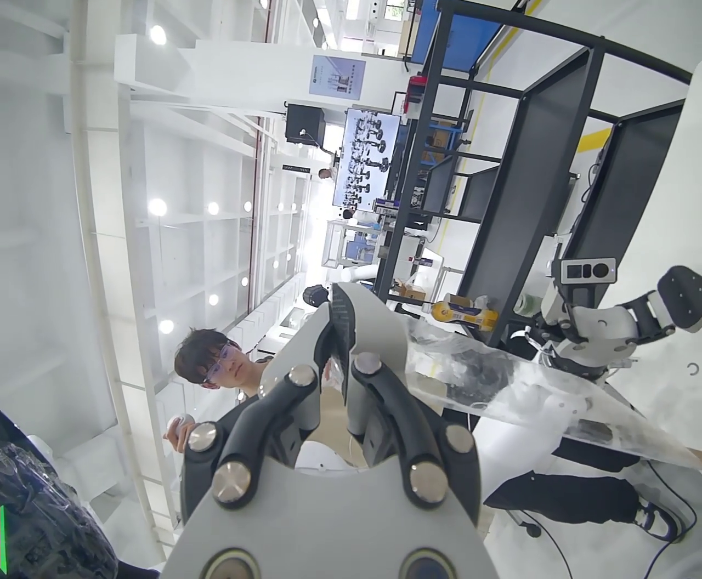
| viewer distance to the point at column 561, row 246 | 1335 millimetres |
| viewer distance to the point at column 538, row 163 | 654 millimetres |
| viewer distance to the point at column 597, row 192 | 837 millimetres |
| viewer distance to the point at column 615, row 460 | 764 millimetres |
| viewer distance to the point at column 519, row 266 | 645 millimetres |
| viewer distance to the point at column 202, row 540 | 62 millimetres |
